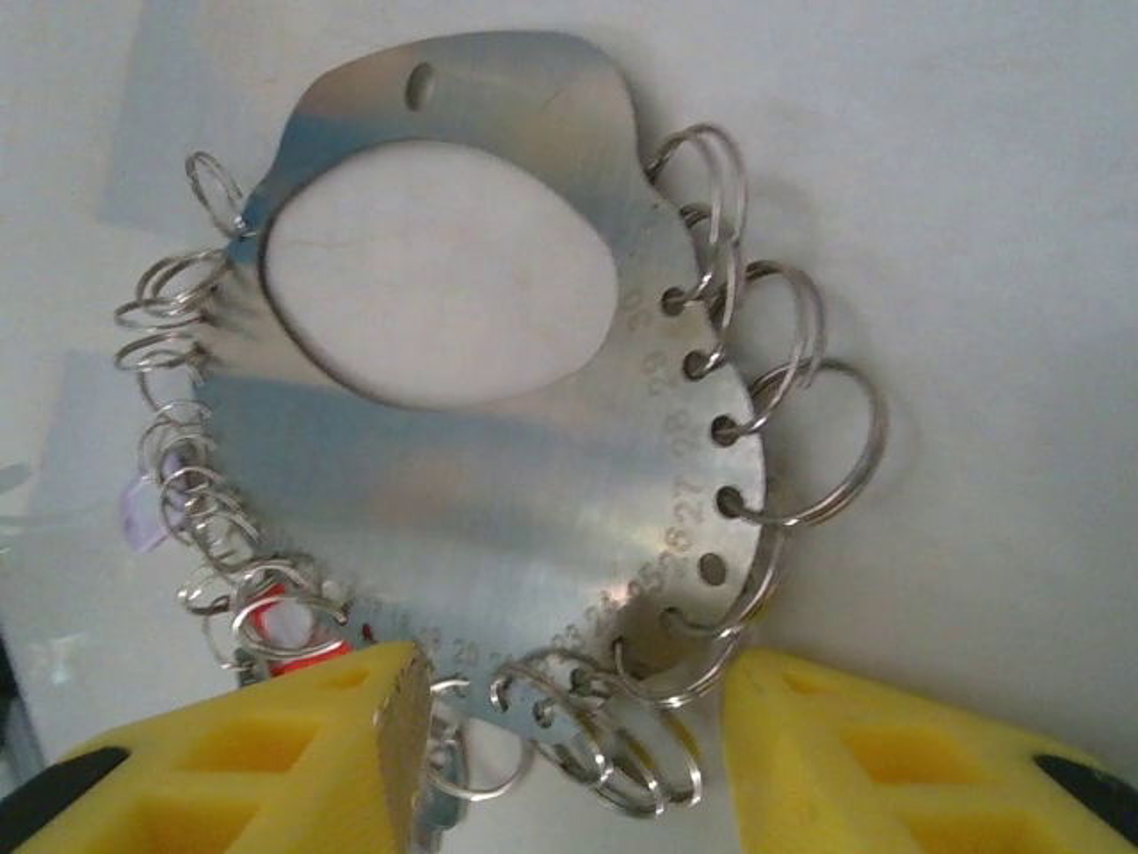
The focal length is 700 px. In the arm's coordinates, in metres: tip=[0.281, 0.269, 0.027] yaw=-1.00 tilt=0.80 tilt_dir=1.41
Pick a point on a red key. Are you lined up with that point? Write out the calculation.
Red key: pixel (276, 623)
Going straight down, the gripper lands at: (611, 661)
Error right in the image ≈ -0.099 m
Error up in the image ≈ -0.011 m, ignoring height (the point only appears above the landing spot because of the viewpoint)
Image right, in the arm's axes = (cos(yaw), sin(yaw)) = (cos(-1.00), sin(-1.00)) = (0.540, -0.841)
Image up, in the arm's axes = (-sin(yaw), cos(yaw)) = (0.841, 0.540)
Move = error right · image right + error up · image up = -0.099 · (0.540, -0.841) + (-0.011) · (0.841, 0.540) = (-0.063, 0.077) m
Target = tip + move = (0.281, 0.269) + (-0.063, 0.077) = (0.218, 0.346) m
Distance to move = √((-0.063)² + 0.077²) = 0.099 m
Lined up (within 0.02 m)? 0.099 ≥ 0.02, so no
